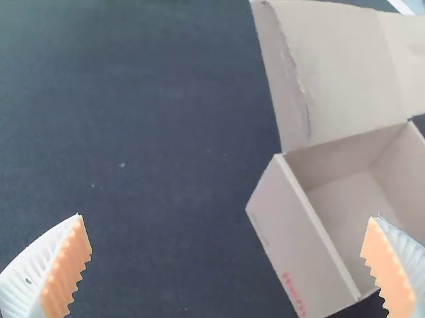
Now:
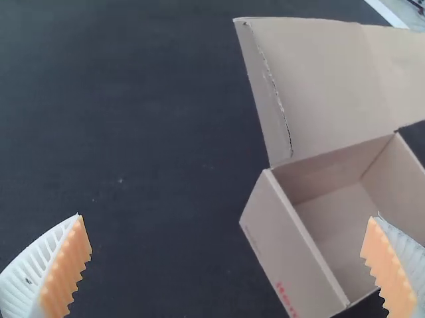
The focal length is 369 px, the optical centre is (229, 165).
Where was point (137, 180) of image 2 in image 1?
[141, 162]
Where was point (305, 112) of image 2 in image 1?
[319, 95]
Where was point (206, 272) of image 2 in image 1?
[211, 260]
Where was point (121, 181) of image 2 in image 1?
[124, 162]
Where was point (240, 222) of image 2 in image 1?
[246, 210]
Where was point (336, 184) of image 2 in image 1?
[346, 172]
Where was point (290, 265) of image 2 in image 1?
[300, 255]
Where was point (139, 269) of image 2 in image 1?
[141, 255]
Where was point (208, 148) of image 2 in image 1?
[215, 130]
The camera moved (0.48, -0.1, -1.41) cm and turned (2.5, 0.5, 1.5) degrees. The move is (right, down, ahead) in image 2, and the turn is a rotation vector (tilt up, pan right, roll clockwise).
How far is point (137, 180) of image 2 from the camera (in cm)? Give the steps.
In image 1: (141, 162)
Lens distortion: small
With the camera's turn undone = (141, 162) rotated by (-2.5, -0.5, -1.5) degrees = (138, 180)
Disparity in x = 138 - 137 = 1 px, too small to triangulate
Estimated depth ~ 35.6 cm
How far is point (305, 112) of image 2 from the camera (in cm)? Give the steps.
In image 1: (319, 95)
Lens distortion: too large to triangulate
Estimated depth ~ 30.4 cm
